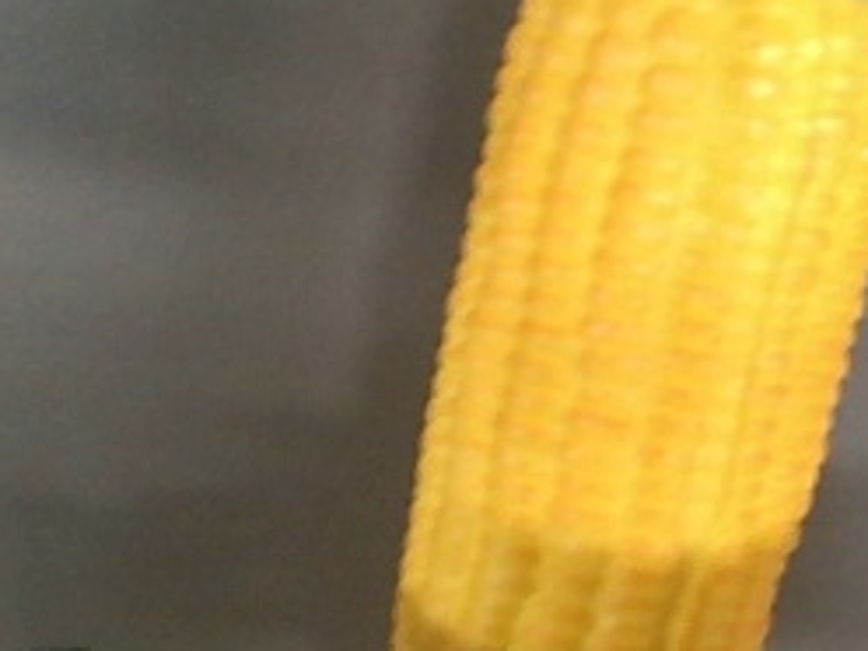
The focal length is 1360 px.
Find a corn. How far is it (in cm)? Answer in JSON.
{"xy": [694, 155], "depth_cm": 14.6}
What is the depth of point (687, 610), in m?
0.155
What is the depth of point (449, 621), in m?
0.160
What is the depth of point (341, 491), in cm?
20.0
